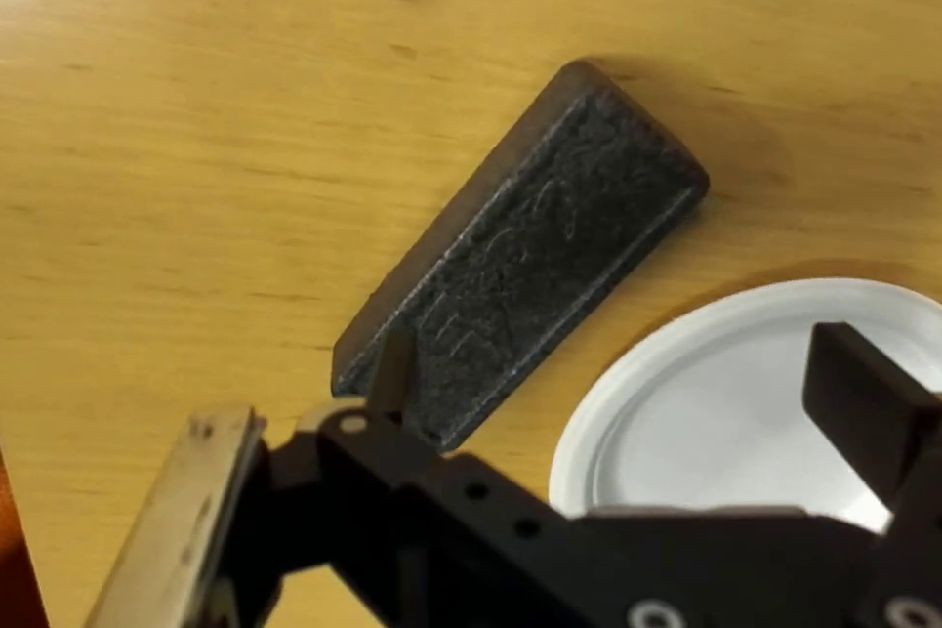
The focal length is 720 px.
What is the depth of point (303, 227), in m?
0.228
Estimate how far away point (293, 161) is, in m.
0.217
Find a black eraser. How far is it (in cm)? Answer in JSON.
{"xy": [587, 185], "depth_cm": 20.3}
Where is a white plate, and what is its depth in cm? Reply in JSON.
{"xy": [690, 436], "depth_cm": 28.4}
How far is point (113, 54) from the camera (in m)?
0.197
